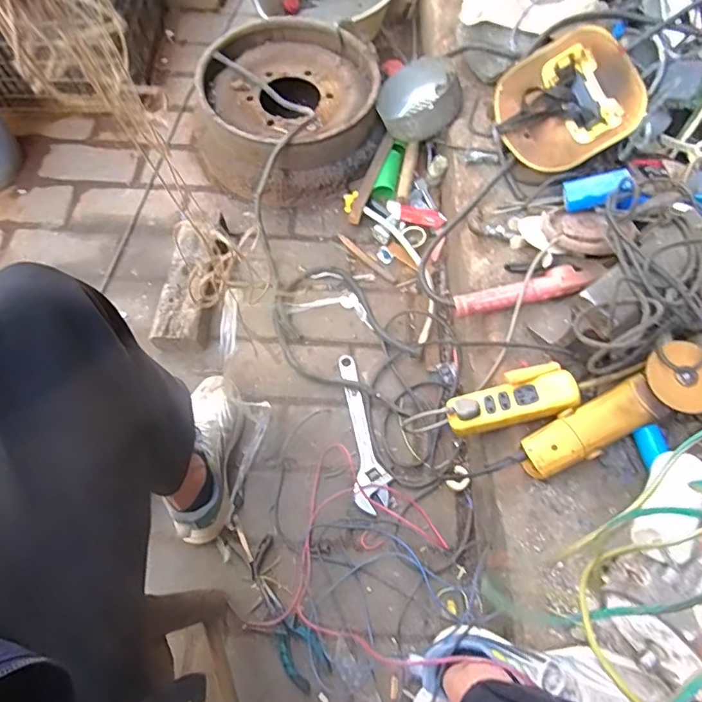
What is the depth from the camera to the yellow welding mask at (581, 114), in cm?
89.9
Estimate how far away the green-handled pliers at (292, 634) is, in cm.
76.4
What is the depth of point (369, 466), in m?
0.892
